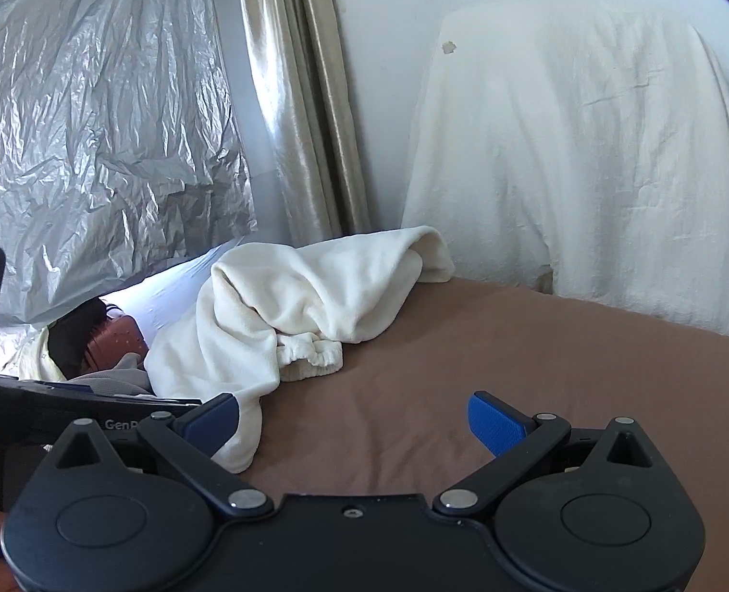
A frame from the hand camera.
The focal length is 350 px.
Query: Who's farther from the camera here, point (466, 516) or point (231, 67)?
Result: point (231, 67)
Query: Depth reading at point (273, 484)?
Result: 12.1 inches
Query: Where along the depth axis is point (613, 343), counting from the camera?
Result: 14.7 inches
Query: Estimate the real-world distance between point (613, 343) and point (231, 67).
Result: 45.0 inches
